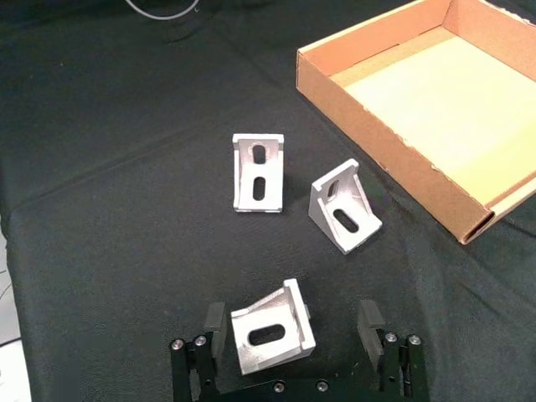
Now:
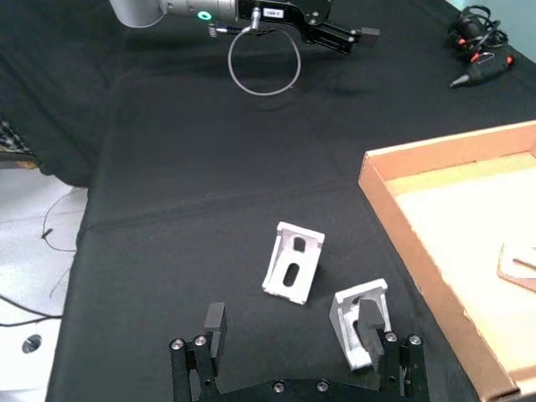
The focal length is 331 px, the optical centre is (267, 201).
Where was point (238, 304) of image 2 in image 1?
[214, 233]
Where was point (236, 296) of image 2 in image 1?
[210, 226]
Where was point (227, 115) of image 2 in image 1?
[136, 54]
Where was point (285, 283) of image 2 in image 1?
[255, 198]
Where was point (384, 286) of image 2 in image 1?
[356, 164]
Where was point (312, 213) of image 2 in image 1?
[261, 128]
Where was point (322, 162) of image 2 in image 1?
[255, 77]
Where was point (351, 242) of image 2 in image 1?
[307, 144]
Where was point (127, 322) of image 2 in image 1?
[98, 288]
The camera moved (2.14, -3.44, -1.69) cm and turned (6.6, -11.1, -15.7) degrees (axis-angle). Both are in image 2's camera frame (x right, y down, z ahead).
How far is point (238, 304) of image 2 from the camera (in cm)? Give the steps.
Same point in image 1: (214, 233)
Lens distortion: small
With the camera's turn undone = (214, 233) rotated by (-6.6, 11.1, 15.7) degrees = (266, 264)
Parallax in y = 264 - 304 = -40 px
Pixels from centre = 264 - 201 = 63 px
Depth = (focal length * move down - pixels from centre * move ahead) / parallax = (331 * (-3.44) - 63 * (-1.69)) / (-40) = (-1138.64 - (-106.47)) / (-40) = -1032.17 / (-40) = 25.8 cm
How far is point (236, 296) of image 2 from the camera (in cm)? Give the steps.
Same point in image 1: (210, 226)
Lens distortion: small
With the camera's turn undone = (210, 226) rotated by (-6.6, 11.1, 15.7) degrees = (264, 256)
Parallax in y = 256 - 296 = -40 px
Pixels from centre = 256 - 201 = 55 px
Depth = (focal length * move down - pixels from centre * move ahead) / parallax = (331 * (-3.44) - 55 * (-1.69)) / (-40) = (-1138.64 - (-92.95)) / (-40) = -1045.69 / (-40) = 26.1 cm
